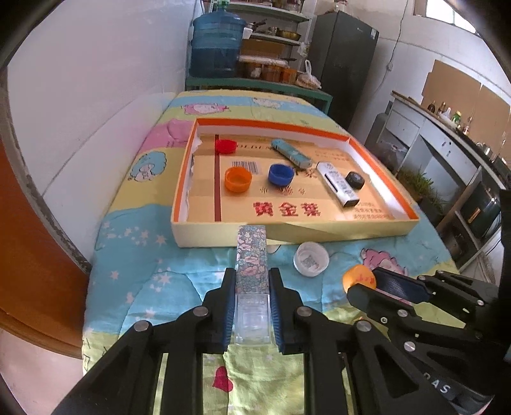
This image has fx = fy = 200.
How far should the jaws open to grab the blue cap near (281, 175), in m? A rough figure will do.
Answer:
approximately 0.03 m
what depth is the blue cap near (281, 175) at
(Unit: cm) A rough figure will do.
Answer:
approximately 23 cm
